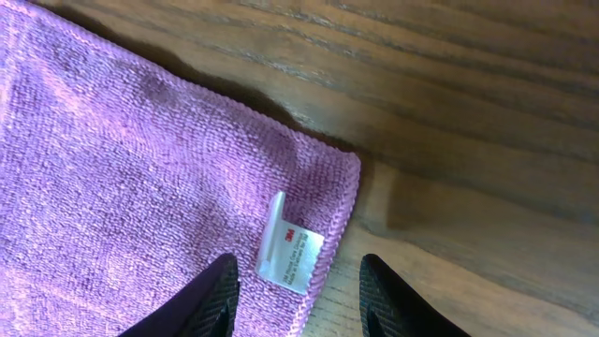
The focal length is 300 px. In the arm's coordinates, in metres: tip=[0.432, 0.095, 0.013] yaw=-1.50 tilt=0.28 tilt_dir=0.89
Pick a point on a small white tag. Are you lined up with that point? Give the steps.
Small white tag: pixel (292, 243)
Spot straight below the gripper: (307, 249)
Gap right in the image: about -0.006 m
Gap up in the image: about 0.001 m
Image right, in the arm's axes = (cos(yaw), sin(yaw)) = (cos(-1.50), sin(-1.50)) = (0.071, -0.997)
Image up, in the arm's axes = (-sin(yaw), cos(yaw)) = (0.997, 0.071)
Move = gap right * image right + gap up * image up = -0.006 * (0.071, -0.997) + 0.001 * (0.997, 0.071) = (0.001, 0.006) m
Goal = tip + move = (0.432, 0.095) + (0.001, 0.006) = (0.433, 0.101) m
Length of the move = sqrt(0.001^2 + 0.006^2) = 0.006 m
Lined up (within 0.02 m)? 0.006 < 0.02, so yes
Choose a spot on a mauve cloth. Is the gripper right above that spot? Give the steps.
Mauve cloth: pixel (146, 167)
Spot straight below the gripper: (307, 249)
Gap right in the image: about -0.067 m
Gap up in the image: about 0.027 m
Image right, in the arm's axes = (cos(yaw), sin(yaw)) = (cos(-1.50), sin(-1.50)) = (0.071, -0.997)
Image up, in the arm's axes = (-sin(yaw), cos(yaw)) = (0.997, 0.071)
Move = gap right * image right + gap up * image up = -0.067 * (0.071, -0.997) + 0.027 * (0.997, 0.071) = (0.022, 0.069) m
Goal = tip + move = (0.432, 0.095) + (0.022, 0.069) = (0.454, 0.164) m
Length of the move = sqrt(0.022^2 + 0.069^2) = 0.072 m
Lined up (within 0.02 m)? 0.072 >= 0.02, so no
